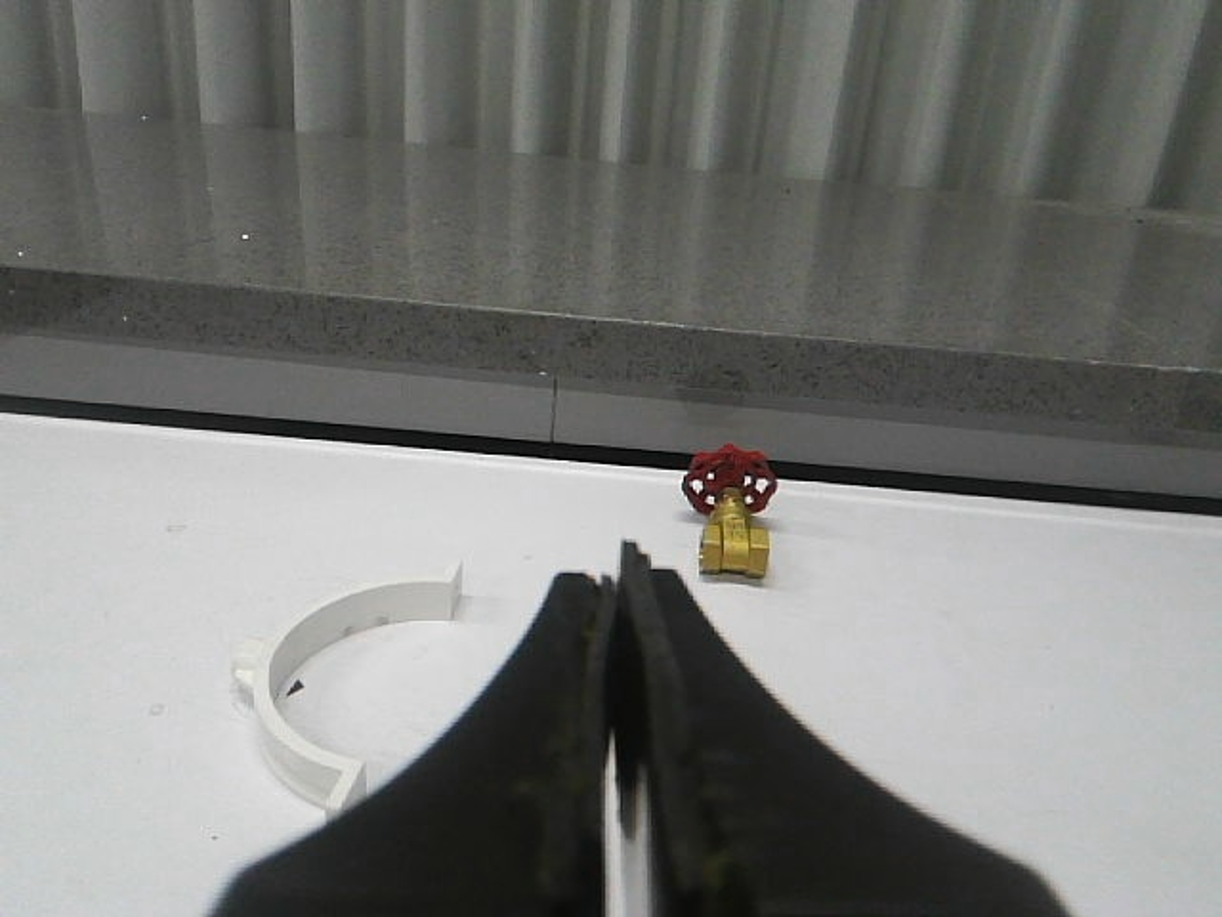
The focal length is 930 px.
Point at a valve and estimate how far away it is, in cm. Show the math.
Location: (728, 482)
Edges: (720, 572), (733, 446)
Size in pixels = sqrt((733 - 720)^2 + (572 - 446)^2) = 127 px
True size: about 7.1 cm
Distance from the camera = focal length * true size / size in pixels = 930 * 7.1 / 127 = 52.0 cm
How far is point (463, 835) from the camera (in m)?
0.064
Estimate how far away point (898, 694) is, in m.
0.413
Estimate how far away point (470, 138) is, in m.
1.091
